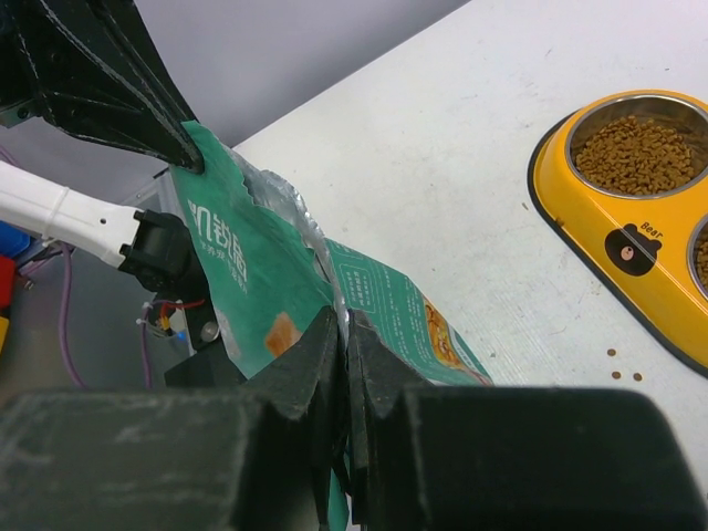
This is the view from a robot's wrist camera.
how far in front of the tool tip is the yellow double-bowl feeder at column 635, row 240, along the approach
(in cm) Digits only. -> 20.3
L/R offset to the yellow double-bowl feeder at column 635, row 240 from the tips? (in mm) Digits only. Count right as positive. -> +276
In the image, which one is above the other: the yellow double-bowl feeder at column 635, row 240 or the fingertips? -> the yellow double-bowl feeder at column 635, row 240
